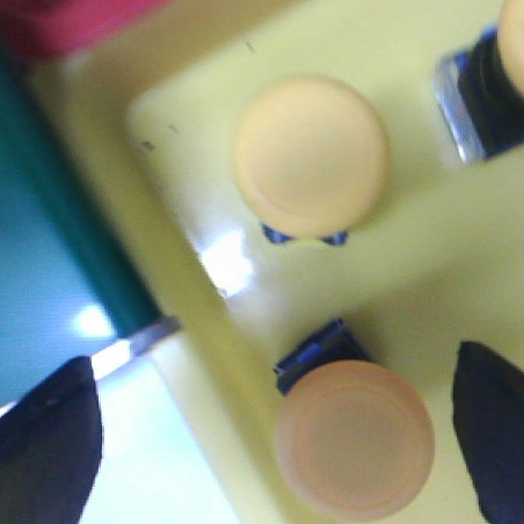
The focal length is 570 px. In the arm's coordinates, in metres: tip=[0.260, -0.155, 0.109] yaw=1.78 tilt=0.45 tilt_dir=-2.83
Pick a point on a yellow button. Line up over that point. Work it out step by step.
Yellow button: pixel (312, 140)
Where the gripper would land: (294, 357)
Gap right in the image ≈ 0.007 m
Gap up in the image ≈ 0.056 m
Image right, in the arm's axes = (cos(yaw), sin(yaw)) = (cos(1.78), sin(1.78)) = (-0.208, 0.978)
Image up, in the arm's axes = (-sin(yaw), cos(yaw)) = (-0.978, -0.208)
Move = gap right * image right + gap up * image up = 0.007 * (-0.208, 0.978) + 0.056 * (-0.978, -0.208) = (-0.056, -0.005) m
Goal = tip + move = (0.260, -0.155) + (-0.056, -0.005) = (0.204, -0.160) m
Length of the move = sqrt((-0.056)^2 + (-0.005)^2) = 0.056 m
Lined up before the move (within 0.02 m)? 0.056 >= 0.02, so no
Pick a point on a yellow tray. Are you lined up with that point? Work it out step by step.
Yellow tray: pixel (512, 252)
Where the gripper would land: (294, 357)
Gap right in the image ≈ 0.078 m
Gap up in the image ≈ 0.032 m
Image right, in the arm's axes = (cos(yaw), sin(yaw)) = (cos(1.78), sin(1.78)) = (-0.208, 0.978)
Image up, in the arm's axes = (-sin(yaw), cos(yaw)) = (-0.978, -0.208)
Move = gap right * image right + gap up * image up = 0.078 * (-0.208, 0.978) + 0.032 * (-0.978, -0.208) = (-0.048, 0.070) m
Goal = tip + move = (0.260, -0.155) + (-0.048, 0.070) = (0.212, -0.085) m
Length of the move = sqrt((-0.048)^2 + 0.070^2) = 0.085 m
Lined up (within 0.02 m)? 0.085 >= 0.02, so no
